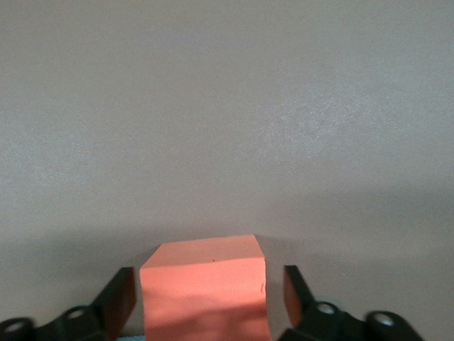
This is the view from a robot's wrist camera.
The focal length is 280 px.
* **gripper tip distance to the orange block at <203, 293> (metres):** 0.036
